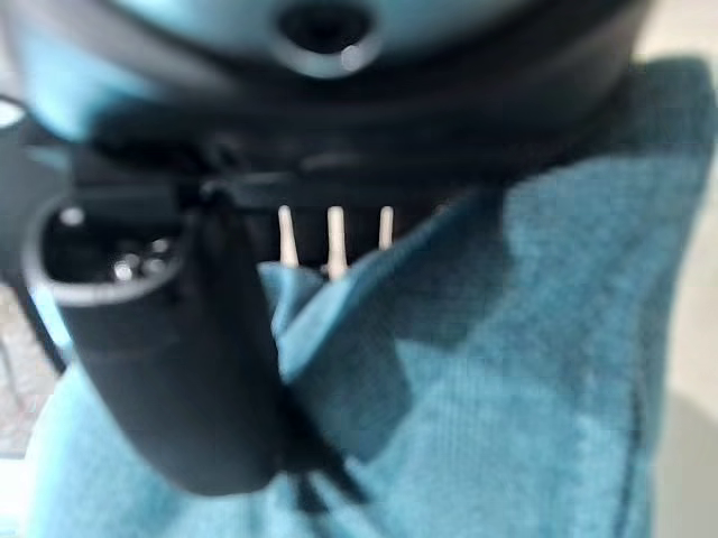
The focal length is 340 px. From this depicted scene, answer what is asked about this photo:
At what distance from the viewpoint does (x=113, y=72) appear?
42mm

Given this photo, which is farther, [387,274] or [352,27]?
[387,274]

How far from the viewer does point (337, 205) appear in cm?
7.9

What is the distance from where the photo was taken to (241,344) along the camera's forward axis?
68 mm

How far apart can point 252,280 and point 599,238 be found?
0.240 feet

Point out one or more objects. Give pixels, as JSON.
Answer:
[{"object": "cloth", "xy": [494, 370]}]

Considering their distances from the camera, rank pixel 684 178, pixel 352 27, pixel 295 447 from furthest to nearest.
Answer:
1. pixel 295 447
2. pixel 684 178
3. pixel 352 27

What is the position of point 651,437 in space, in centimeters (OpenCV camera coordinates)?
(6.5, 3.5, 7.4)

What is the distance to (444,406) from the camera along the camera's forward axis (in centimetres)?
8.2

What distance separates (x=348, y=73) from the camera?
0.046 meters

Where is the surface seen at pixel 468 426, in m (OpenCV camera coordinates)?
(0.026, 0.035, 0.080)

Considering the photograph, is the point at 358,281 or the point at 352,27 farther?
the point at 358,281

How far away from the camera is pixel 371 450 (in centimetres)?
8.7

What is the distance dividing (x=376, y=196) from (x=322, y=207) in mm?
13

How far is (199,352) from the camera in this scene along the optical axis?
0.061m

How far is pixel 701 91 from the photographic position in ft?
0.214

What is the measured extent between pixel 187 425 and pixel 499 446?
69mm

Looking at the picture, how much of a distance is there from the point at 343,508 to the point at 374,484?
0.038ft
